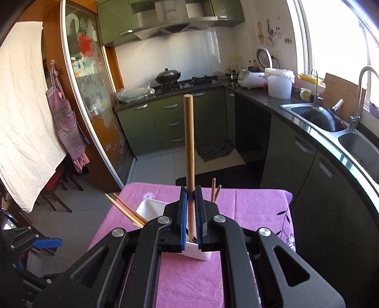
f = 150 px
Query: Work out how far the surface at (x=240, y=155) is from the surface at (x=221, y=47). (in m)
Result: roughly 1.56 m
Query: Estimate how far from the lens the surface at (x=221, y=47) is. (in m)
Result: roughly 1.63 m
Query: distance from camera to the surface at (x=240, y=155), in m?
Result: roughly 1.55 m
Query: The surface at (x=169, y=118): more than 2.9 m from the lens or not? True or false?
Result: false
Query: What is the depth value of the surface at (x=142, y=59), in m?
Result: roughly 1.63 m
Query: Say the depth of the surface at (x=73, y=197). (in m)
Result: roughly 1.54 m
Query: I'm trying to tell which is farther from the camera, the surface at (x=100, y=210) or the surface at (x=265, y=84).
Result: the surface at (x=100, y=210)
